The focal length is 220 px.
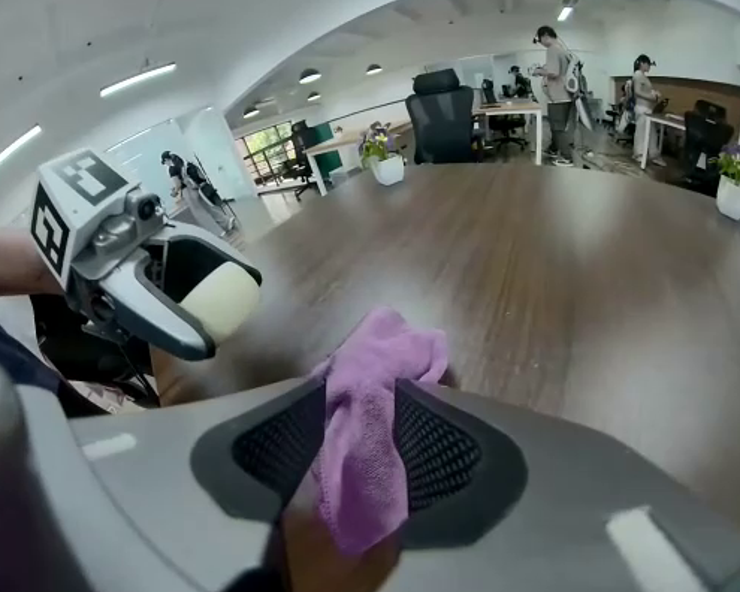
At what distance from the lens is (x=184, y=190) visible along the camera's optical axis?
271.3 cm

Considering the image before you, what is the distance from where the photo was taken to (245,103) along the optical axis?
12.287 ft

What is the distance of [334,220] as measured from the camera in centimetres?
46.8

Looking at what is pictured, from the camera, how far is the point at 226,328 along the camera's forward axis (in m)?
0.15

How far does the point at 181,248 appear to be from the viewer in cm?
16.9

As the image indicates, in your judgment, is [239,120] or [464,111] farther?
[239,120]

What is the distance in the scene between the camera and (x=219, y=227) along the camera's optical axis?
3330mm

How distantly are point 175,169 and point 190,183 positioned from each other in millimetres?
336

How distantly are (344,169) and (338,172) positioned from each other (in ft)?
0.33

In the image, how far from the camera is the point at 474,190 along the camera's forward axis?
40.4 centimetres

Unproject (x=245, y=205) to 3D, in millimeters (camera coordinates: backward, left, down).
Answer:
(-4387, 2775, -1974)

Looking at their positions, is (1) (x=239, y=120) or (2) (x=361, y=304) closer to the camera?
(2) (x=361, y=304)

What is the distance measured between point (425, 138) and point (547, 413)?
1.90 m

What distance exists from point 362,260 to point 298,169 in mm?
3596

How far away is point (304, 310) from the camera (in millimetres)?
284

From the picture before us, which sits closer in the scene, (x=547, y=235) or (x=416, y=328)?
(x=416, y=328)

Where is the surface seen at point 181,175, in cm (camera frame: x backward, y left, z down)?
(-258.7, 295.7, -181.1)

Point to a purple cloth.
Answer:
(368, 453)

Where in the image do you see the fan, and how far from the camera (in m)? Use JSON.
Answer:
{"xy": [217, 296], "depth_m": 0.153}
